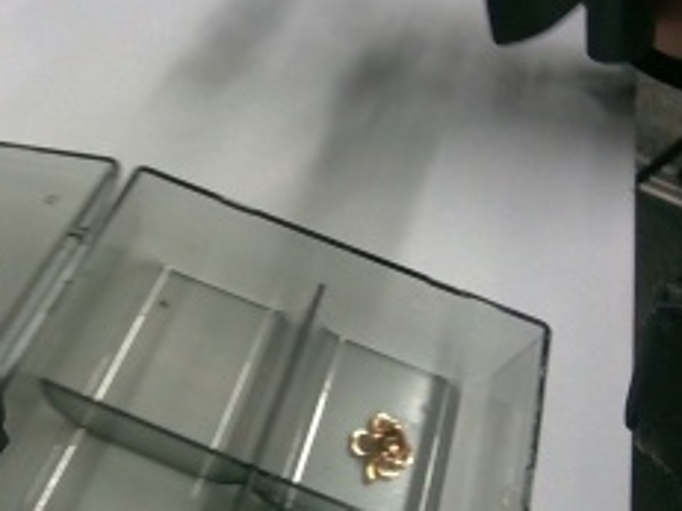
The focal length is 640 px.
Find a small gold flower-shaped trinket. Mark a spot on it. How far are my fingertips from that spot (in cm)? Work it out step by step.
Where the fingertips would meet: pixel (308, 320), depth ≈ 11.4 cm
Small gold flower-shaped trinket: pixel (376, 444), depth ≈ 19.4 cm
Forward = object depth − fingertip depth = 19.4 − 11.4 = 8.0 cm
Right of the fingertips ≈ 2.7 cm
Down from the fingertips ≈ 4.3 cm
Straight-line distance = √(forward² + right² + down²) = √(8.0² + 2.7² + 4.3²) = 9.5 cm
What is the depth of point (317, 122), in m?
0.263
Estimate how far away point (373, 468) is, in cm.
19.0
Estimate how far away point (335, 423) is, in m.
0.196
